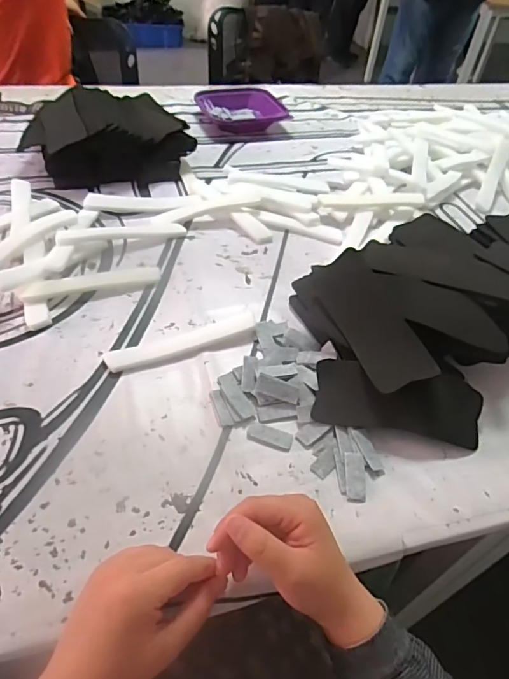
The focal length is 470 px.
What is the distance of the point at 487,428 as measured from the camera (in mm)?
528

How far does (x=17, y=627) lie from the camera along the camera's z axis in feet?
1.177

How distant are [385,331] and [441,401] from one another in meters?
0.098

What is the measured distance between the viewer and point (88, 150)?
779mm

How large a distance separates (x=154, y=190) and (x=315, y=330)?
427mm

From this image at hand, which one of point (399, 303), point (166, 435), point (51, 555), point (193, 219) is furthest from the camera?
point (193, 219)

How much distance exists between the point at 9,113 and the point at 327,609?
3.713ft

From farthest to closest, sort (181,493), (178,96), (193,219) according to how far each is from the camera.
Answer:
(178,96) → (193,219) → (181,493)

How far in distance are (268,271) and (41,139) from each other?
0.464m

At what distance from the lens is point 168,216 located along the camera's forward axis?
772 mm

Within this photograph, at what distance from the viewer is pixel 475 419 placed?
519 mm

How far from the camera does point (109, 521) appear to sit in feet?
1.376

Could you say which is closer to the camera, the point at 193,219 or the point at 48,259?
the point at 48,259

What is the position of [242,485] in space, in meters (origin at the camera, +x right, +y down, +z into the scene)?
(-0.011, 0.142, 0.452)

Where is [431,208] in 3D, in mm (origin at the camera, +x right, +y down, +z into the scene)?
(327, -242, 861)

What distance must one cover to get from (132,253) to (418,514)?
1.698 ft

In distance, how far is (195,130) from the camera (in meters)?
1.023

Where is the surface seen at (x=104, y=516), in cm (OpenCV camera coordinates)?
(-13.6, 16.0, 42.2)

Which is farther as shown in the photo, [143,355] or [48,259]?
[48,259]

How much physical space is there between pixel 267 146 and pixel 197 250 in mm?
437

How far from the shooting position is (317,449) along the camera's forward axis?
486mm

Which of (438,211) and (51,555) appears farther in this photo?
(438,211)

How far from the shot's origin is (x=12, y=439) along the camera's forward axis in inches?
18.40
